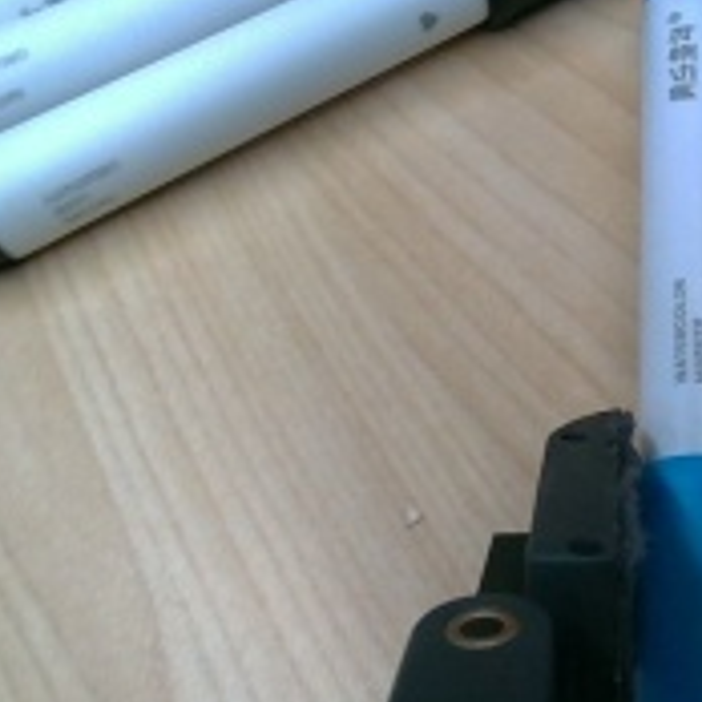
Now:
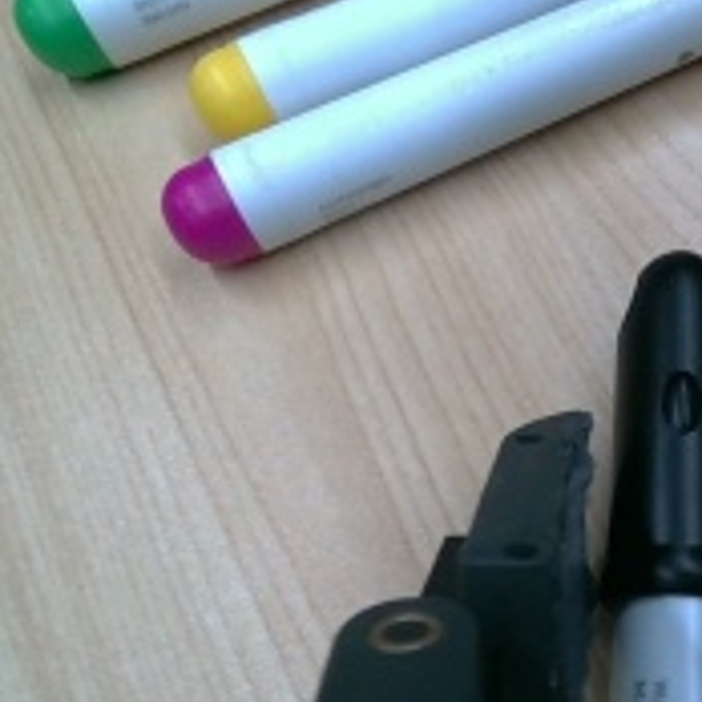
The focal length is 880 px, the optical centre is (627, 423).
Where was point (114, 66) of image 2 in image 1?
out of view
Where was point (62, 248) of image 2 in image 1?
out of view
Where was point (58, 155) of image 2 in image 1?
out of view
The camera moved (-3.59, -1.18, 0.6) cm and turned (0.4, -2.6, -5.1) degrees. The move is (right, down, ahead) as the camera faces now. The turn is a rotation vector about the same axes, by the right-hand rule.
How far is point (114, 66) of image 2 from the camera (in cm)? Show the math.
Match in image 1: out of view, so can't triangulate
Depth by eye: about 14.0 cm
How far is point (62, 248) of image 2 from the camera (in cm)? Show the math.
Match in image 1: out of view, so can't triangulate
Depth by eye: about 13.0 cm
